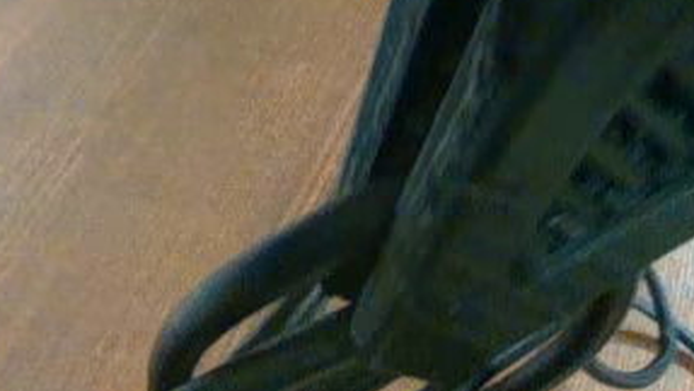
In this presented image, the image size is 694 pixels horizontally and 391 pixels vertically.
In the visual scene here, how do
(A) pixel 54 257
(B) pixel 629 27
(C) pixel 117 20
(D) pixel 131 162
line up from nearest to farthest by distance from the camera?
(B) pixel 629 27
(A) pixel 54 257
(D) pixel 131 162
(C) pixel 117 20

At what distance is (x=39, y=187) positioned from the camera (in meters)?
0.461

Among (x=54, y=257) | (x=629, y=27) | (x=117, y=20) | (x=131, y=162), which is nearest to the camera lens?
(x=629, y=27)

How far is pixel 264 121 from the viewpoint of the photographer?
45.8 cm

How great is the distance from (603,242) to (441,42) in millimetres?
26

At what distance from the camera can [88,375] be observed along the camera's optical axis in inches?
15.07

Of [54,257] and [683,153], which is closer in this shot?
[683,153]

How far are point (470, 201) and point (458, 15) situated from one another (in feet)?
0.051

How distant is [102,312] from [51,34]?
0.765 feet

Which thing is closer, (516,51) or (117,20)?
(516,51)

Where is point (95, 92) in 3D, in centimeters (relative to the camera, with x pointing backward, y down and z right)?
(-50.1, -6.5, -15.7)

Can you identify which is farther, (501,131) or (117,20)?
(117,20)

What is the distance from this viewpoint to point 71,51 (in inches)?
20.80

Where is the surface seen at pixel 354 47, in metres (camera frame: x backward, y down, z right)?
(-0.482, -0.092, 0.005)

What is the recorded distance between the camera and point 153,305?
0.399 m

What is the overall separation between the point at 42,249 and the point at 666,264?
0.320m

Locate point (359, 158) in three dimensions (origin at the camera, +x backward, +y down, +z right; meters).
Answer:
(-0.074, -0.004, 0.001)

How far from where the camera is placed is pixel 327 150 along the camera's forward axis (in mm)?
437

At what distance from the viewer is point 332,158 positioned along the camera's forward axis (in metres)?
0.432

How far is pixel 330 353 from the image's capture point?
0.086m

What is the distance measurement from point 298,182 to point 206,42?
14.0 centimetres

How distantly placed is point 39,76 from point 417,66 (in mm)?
503

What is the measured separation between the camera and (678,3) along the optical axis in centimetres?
5.1
